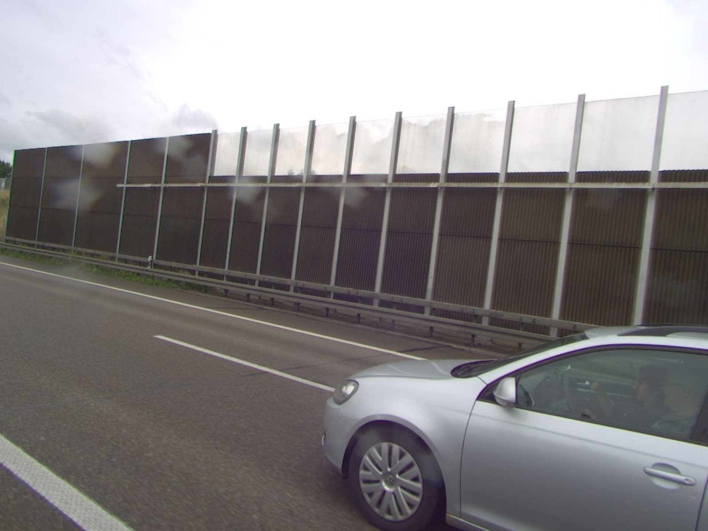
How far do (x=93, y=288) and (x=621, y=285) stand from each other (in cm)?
1674

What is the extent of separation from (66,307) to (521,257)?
11949 mm

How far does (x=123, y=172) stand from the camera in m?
25.1

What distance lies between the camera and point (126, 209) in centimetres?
2474

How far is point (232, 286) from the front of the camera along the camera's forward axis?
1770 centimetres

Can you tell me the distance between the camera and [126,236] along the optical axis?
2454cm

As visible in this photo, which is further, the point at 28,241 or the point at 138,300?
the point at 28,241

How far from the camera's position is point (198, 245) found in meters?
21.2

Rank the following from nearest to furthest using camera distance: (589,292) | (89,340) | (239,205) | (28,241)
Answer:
(89,340)
(589,292)
(239,205)
(28,241)

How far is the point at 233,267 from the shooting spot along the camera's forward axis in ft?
64.6

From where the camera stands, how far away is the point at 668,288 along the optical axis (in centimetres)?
1086

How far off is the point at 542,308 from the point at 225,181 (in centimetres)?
1472

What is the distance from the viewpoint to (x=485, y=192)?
44.8ft

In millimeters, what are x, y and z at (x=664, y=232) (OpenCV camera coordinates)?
(8009, -804, 10976)

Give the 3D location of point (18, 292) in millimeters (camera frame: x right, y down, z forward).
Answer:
(-8722, 685, 11696)

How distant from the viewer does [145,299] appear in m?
13.9

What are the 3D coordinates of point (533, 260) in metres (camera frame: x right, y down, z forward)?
(5.31, -0.15, 12.74)

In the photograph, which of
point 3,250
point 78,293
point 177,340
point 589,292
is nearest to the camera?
point 177,340

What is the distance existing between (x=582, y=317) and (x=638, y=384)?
970 centimetres

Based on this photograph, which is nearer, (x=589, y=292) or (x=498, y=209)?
(x=589, y=292)

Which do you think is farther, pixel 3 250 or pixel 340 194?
pixel 3 250

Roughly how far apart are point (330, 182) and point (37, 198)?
24840mm

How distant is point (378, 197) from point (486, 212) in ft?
13.2
